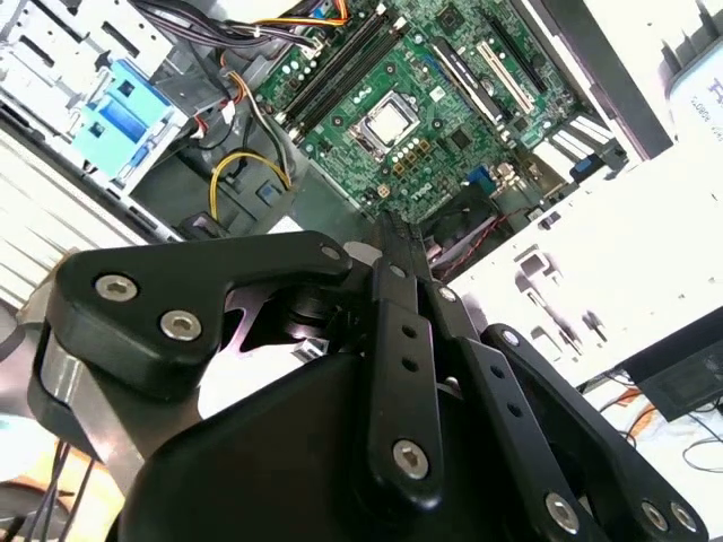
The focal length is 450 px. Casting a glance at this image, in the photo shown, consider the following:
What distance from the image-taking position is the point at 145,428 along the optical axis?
2.70 inches

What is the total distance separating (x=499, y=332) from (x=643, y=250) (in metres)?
0.534

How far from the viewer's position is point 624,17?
428mm

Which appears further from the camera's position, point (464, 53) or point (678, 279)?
point (678, 279)

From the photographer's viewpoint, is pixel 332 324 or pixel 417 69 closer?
pixel 332 324

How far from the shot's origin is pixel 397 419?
70 mm

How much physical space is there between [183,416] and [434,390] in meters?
0.043

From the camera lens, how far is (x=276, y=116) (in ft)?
1.553

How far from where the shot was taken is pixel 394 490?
0.059 meters

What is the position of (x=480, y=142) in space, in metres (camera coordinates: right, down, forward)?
(0.129, -0.135, 0.479)

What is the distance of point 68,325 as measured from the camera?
7.0 centimetres

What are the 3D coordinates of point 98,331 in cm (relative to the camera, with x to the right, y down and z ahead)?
(-4.1, 1.0, 6.9)

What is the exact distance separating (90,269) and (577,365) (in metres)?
0.692

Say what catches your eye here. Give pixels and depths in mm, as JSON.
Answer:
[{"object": "cpu", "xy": [391, 121], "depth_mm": 467}]

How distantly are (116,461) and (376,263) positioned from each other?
0.074m

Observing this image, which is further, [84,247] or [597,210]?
[84,247]

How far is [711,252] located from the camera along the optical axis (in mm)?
547

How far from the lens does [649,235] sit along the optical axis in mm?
539
